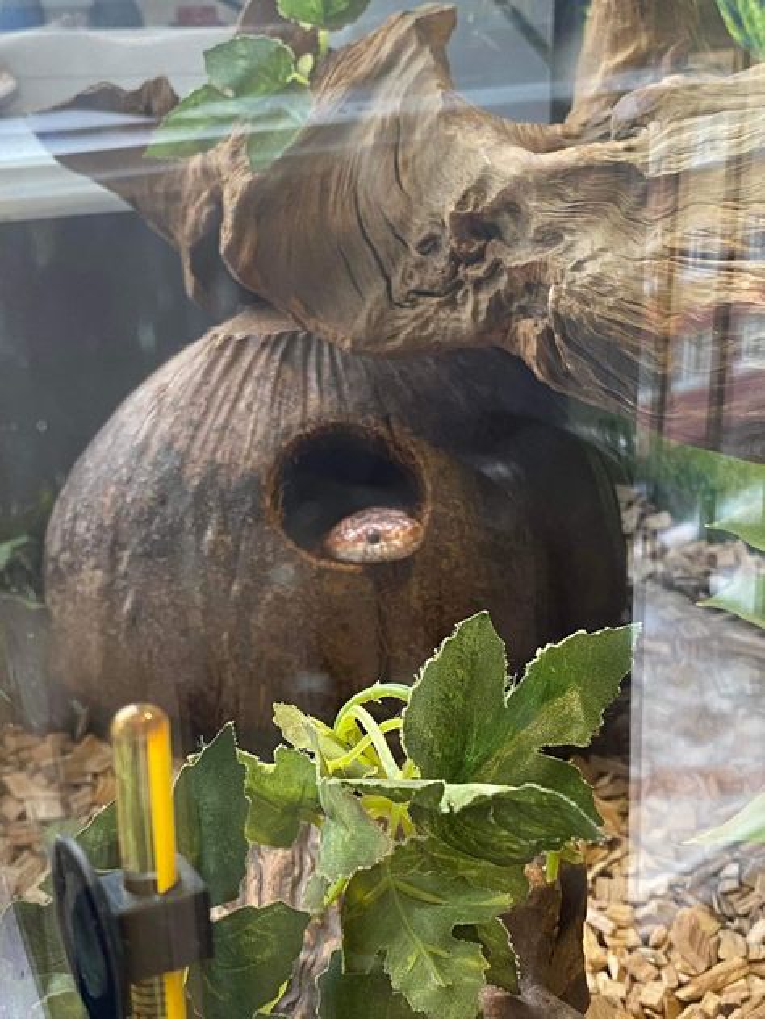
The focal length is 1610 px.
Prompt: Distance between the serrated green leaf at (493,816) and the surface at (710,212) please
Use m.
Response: 0.265 m.

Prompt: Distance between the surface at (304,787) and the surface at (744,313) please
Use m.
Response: 0.236 m.

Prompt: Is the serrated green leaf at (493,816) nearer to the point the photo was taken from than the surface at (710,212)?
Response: Yep.

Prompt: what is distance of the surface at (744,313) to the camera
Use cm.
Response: 54.2 cm.

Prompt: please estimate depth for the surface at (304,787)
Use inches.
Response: 16.3 in.

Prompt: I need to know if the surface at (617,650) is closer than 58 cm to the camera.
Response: Yep.

